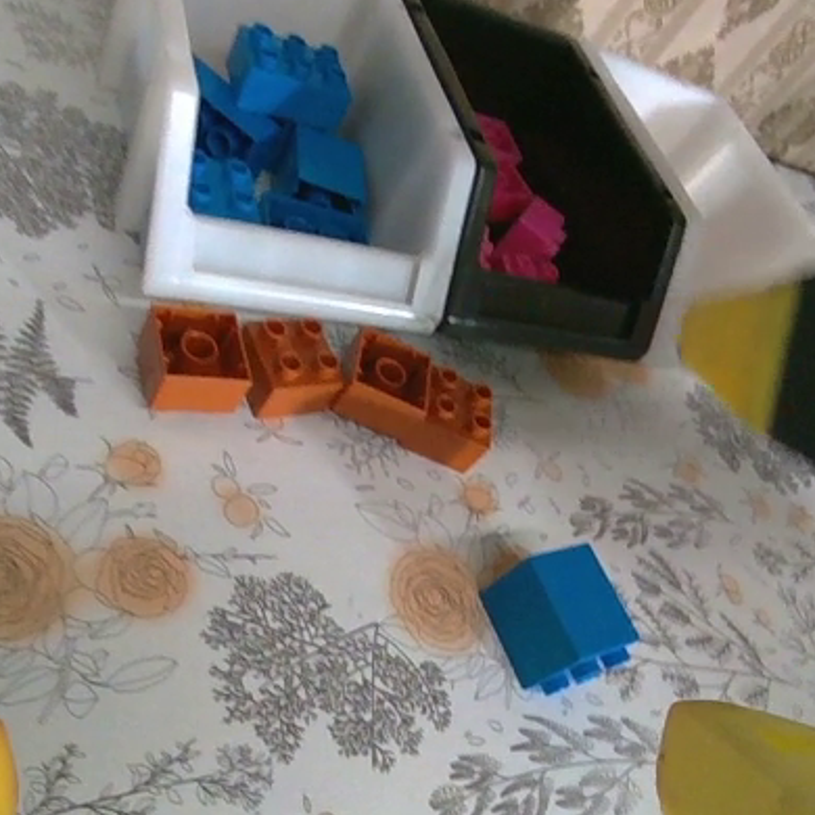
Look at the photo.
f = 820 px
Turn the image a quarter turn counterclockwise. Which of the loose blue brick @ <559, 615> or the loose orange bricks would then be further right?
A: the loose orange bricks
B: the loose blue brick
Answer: B
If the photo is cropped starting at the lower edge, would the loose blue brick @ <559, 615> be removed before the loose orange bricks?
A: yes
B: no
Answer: A
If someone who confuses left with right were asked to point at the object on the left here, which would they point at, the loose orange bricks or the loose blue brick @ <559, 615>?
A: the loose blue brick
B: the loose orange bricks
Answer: A
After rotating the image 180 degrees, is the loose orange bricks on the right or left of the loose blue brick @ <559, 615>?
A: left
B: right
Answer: B
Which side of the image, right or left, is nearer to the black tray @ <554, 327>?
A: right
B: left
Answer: A
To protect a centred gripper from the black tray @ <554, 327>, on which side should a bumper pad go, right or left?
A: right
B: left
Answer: A
